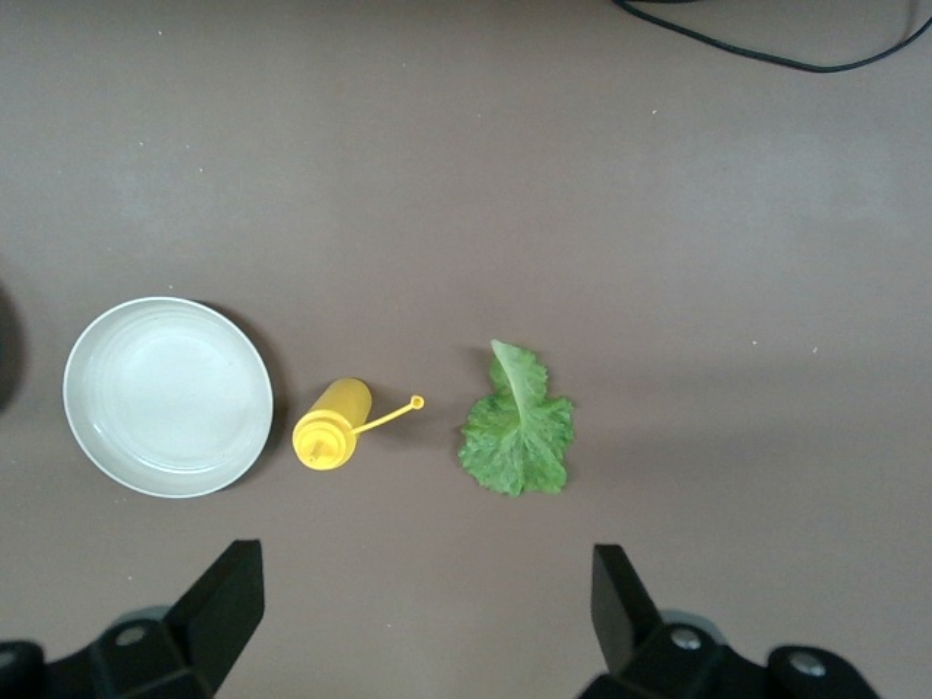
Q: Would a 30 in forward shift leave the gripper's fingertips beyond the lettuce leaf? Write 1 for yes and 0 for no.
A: 1
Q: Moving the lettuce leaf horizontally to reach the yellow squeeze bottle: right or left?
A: left
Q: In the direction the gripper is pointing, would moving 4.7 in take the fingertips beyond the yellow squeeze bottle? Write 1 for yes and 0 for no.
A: 0
